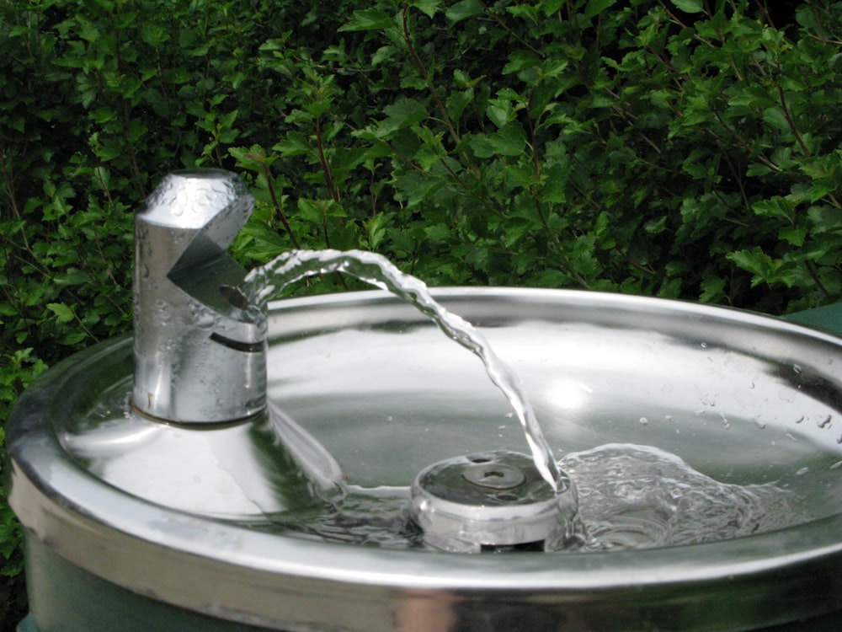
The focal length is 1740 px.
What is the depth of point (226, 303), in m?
0.674
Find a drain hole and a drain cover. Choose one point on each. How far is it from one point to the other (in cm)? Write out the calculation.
Drain hole: at (514, 547), depth ≈ 62.8 cm
Drain cover: at (492, 506), depth ≈ 63.1 cm
Difference in the image plane ≈ 1.6 cm
Depth difference = 63.1 − 62.8 = 0.3 cm
Total distance = √(difference in the image plane² + depth difference²) = √(1.6² + 0.3²) = 1.6 cm
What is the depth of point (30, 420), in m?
0.632
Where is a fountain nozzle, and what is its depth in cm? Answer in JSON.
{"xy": [195, 303], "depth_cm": 66.5}
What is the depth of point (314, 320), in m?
0.824
